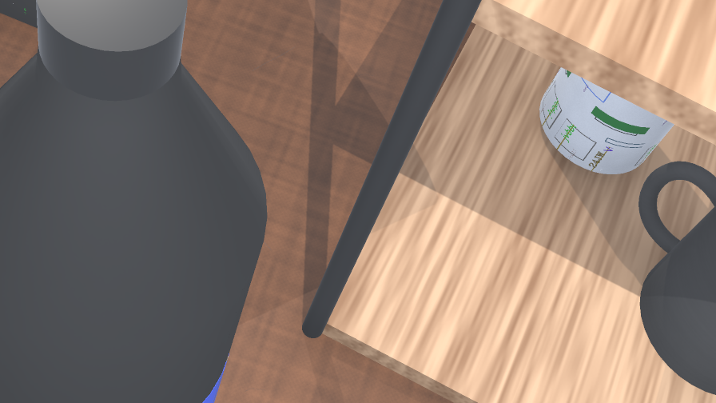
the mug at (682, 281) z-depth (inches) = 20
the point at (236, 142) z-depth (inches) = 10
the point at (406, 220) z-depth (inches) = 22
